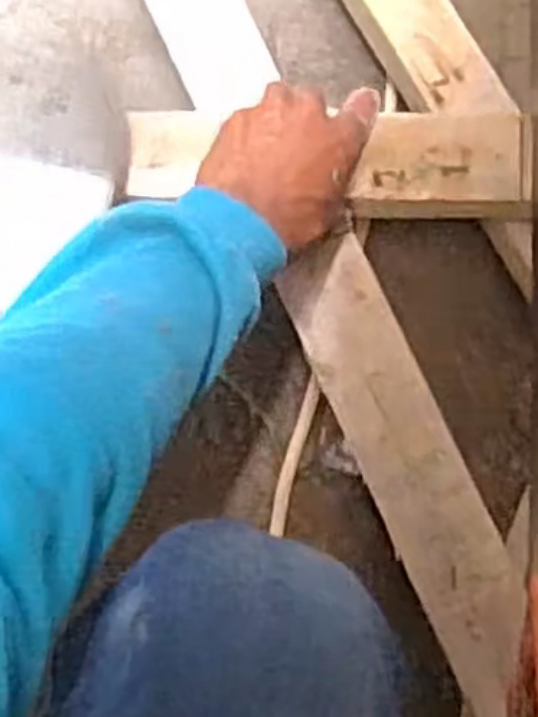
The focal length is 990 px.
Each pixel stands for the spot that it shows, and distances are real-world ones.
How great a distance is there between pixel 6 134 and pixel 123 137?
2.47 inches

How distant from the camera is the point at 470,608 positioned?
22.25 inches

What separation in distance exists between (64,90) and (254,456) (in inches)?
10.04

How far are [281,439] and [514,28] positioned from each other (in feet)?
1.073

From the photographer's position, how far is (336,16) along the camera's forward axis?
67.3cm

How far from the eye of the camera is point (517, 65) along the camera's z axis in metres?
0.658

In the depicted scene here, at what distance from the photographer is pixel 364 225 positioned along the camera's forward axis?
65.1 cm

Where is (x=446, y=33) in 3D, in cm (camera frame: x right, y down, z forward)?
(11.3, -20.7, 60.8)

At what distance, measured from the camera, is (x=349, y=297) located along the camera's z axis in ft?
1.944

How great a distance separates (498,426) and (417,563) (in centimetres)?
12.0

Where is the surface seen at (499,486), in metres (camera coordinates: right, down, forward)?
(0.153, 0.085, 0.646)

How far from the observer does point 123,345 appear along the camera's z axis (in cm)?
36.2

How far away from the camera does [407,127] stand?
567mm

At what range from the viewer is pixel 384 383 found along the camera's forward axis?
580 millimetres

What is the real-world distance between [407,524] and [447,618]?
57 mm

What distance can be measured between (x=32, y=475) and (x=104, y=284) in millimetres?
101

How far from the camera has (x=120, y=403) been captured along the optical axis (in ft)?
1.146

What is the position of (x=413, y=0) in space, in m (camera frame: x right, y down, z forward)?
(0.092, -0.230, 0.613)
